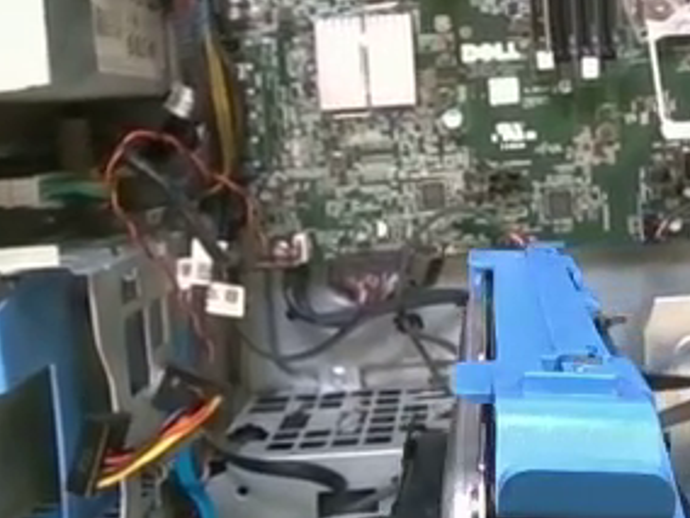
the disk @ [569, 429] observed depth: 10 cm.
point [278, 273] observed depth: 48 cm.
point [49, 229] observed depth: 38 cm.
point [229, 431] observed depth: 44 cm.
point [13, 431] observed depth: 41 cm.
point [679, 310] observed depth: 37 cm.
